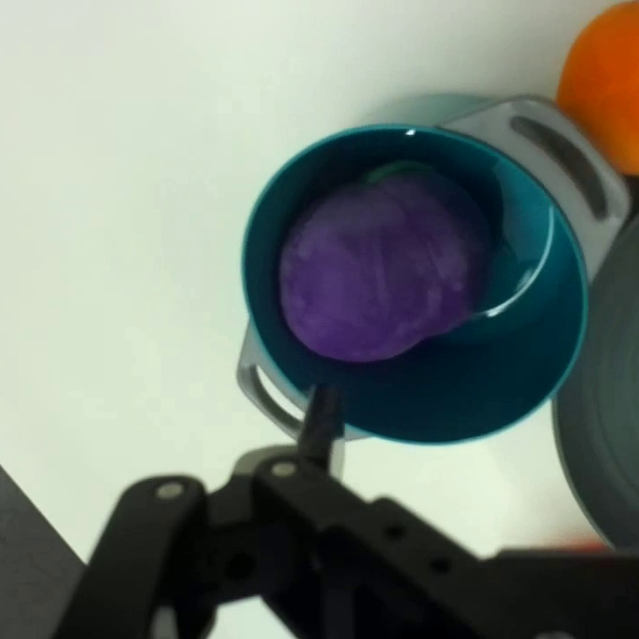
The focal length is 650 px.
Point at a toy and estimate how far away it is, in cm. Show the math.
Location: (383, 266)
Opposite edges: (282, 315), (482, 215)
Size in pixels = √((482 - 282)² + (315 - 215)²) = 224 px
Real size ≈ 8.1 cm
Depth = focal length × real size / size in pixels = 650 × 8.1 / 224 = 23.5 cm
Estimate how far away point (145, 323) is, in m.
0.35
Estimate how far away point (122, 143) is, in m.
0.30
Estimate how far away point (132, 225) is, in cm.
32.2
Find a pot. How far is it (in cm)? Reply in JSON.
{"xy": [450, 403], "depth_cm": 24.9}
